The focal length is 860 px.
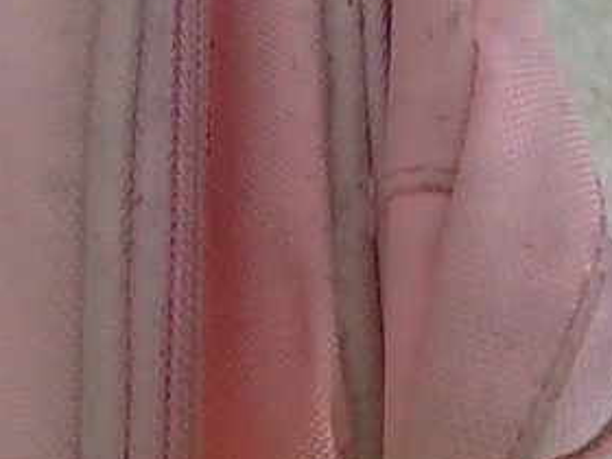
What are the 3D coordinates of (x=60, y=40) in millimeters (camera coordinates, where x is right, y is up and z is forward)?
(-33, 26, 121)

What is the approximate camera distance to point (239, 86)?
0.388 feet

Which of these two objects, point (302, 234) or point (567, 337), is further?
point (302, 234)

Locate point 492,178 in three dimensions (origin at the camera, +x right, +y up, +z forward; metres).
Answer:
(0.019, 0.005, 0.085)

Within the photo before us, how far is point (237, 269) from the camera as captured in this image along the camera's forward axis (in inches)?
4.61

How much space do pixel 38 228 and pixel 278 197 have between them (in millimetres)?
32

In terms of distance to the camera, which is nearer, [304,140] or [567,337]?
[567,337]

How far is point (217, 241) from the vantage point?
0.120 meters

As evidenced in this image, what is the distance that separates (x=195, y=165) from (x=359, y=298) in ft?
0.107

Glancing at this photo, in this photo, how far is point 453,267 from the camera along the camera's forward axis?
83 mm

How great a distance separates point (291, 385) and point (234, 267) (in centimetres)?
1.9

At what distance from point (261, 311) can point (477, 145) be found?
0.131 feet

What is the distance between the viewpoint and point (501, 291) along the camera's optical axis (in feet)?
0.263

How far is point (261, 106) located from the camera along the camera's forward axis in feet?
0.378

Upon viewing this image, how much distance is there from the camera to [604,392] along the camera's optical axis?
82 mm

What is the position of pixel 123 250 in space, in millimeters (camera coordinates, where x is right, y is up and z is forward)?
(-23, -3, 112)

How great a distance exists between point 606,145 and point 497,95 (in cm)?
49.5

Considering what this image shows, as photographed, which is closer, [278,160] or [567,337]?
[567,337]

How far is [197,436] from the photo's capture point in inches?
4.45

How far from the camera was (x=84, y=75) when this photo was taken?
11.9cm
